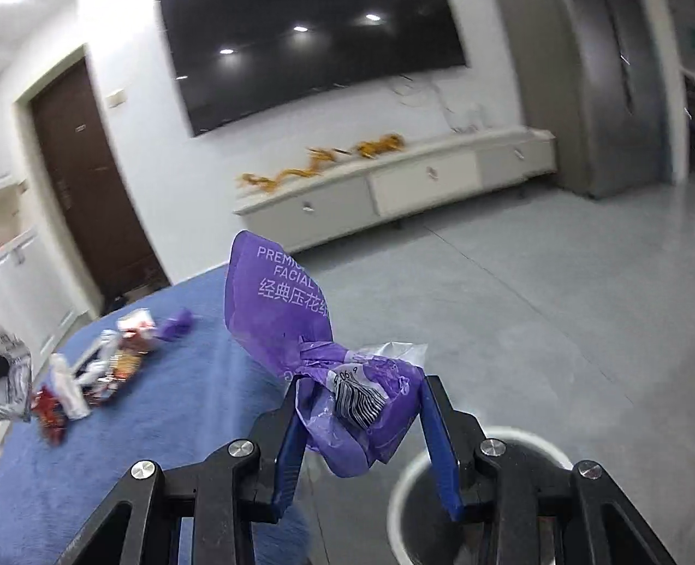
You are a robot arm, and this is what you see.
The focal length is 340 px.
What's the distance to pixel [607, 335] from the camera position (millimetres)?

It's 758 millimetres away.

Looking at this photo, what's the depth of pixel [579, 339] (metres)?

0.789 metres.

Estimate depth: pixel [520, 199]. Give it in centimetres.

Its depth is about 176.3 centimetres.

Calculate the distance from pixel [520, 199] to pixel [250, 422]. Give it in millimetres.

Roughly 1955 millimetres.

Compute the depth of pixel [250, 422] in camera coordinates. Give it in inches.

About 11.0 inches.

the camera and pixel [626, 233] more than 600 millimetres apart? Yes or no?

Yes.

